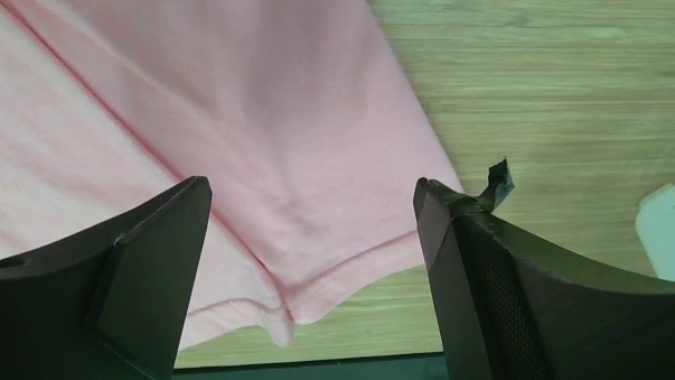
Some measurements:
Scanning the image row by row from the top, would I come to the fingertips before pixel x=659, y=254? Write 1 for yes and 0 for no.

1

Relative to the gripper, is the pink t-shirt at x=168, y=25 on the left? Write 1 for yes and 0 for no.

1

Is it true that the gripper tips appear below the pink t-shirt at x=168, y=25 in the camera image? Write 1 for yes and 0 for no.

1

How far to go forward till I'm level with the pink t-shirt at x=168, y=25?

5.3 centimeters

